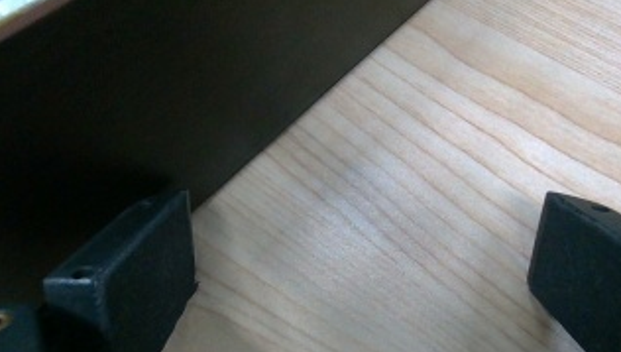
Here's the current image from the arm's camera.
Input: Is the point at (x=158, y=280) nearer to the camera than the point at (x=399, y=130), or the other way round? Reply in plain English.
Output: The point at (x=158, y=280).
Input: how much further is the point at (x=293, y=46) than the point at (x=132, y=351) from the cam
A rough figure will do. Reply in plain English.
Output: Something like 0.04 m.
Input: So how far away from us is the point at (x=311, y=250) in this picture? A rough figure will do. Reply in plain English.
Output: About 0.10 m.
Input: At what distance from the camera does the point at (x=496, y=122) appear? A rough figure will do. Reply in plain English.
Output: Roughly 0.12 m.
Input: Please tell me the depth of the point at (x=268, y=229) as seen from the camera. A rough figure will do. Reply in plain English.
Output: Approximately 0.11 m.
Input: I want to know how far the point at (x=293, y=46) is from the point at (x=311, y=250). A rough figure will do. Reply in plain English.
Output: ~0.05 m
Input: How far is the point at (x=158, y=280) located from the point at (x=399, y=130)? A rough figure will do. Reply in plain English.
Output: That's roughly 0.08 m.
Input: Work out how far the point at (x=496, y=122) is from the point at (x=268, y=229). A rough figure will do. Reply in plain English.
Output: My estimate is 0.07 m.
